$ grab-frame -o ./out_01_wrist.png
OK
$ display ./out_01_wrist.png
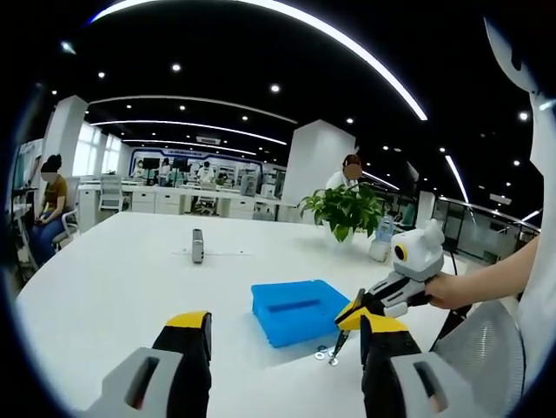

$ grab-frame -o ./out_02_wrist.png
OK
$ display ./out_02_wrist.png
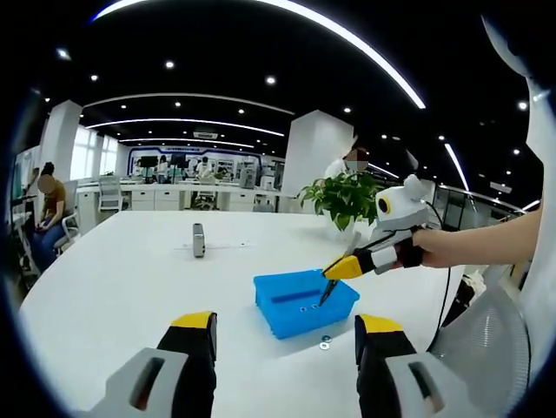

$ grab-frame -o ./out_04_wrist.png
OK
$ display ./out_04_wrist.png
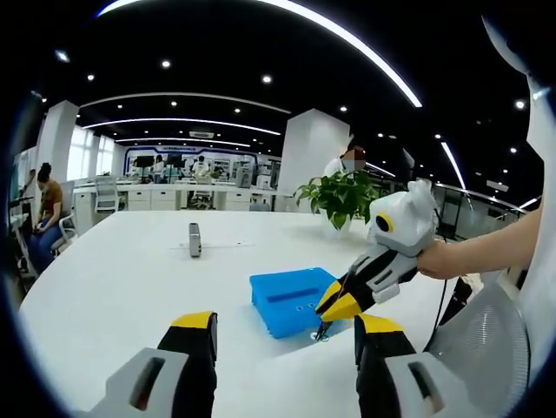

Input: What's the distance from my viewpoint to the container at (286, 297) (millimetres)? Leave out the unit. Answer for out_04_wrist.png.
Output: 348
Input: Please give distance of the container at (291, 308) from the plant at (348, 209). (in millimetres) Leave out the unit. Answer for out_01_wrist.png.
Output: 490
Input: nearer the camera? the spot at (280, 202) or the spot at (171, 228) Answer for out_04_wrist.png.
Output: spot at (171, 228)
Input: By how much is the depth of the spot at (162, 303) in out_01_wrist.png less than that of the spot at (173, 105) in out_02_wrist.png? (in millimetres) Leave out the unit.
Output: 2661
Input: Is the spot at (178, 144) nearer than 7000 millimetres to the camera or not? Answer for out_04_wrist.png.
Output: Yes
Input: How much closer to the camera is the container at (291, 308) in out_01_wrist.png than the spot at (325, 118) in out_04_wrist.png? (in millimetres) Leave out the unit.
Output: 2610
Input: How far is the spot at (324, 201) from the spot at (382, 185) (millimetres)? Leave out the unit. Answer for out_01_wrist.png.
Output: 4473
